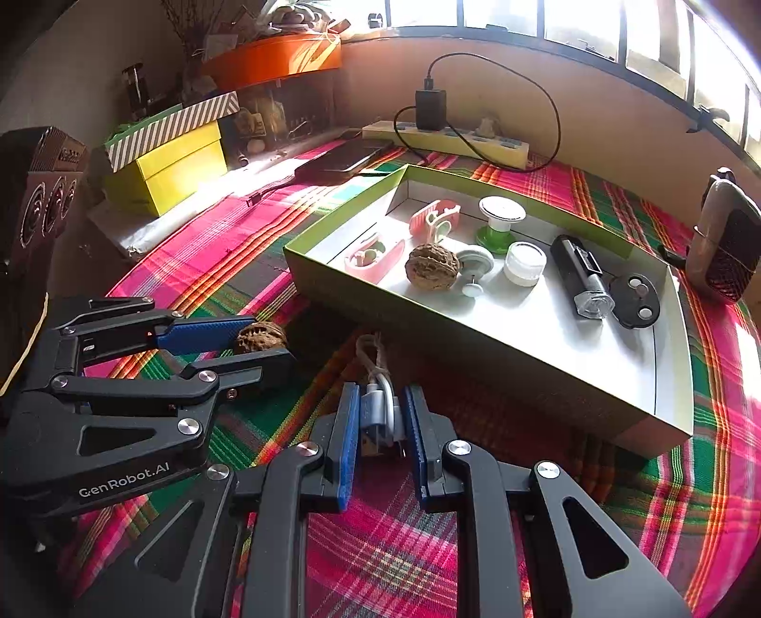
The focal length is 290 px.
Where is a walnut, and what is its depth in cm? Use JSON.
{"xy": [432, 266], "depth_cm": 15.7}
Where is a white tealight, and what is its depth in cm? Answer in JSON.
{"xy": [524, 260], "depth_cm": 16.6}
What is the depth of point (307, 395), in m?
0.138
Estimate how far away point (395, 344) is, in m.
0.152
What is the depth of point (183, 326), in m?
0.120
